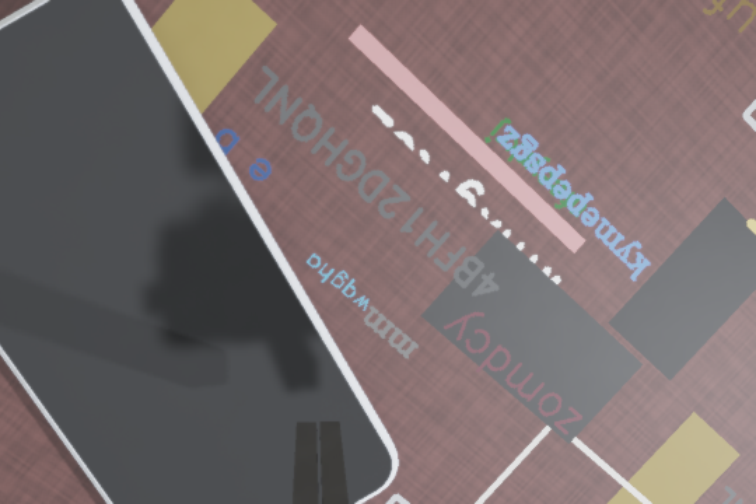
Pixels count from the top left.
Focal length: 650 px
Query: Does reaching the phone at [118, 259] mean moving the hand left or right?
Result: My answer: left.
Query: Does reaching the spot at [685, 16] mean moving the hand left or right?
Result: My answer: right.
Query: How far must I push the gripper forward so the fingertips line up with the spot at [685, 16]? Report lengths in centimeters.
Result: Around 3.5 centimeters to go.
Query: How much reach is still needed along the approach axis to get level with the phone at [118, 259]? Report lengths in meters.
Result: The phone at [118, 259] is 0.013 meters ahead.
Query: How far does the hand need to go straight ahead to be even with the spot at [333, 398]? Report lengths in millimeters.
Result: That'd be 20 millimeters.
